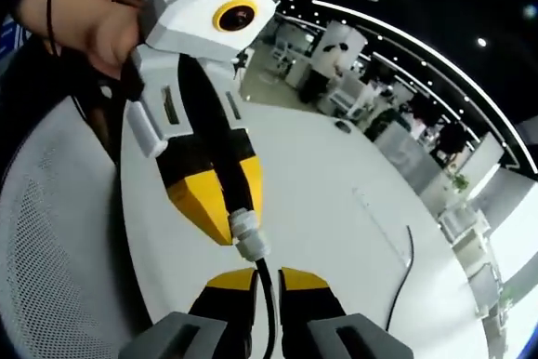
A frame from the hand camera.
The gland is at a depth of four inches.
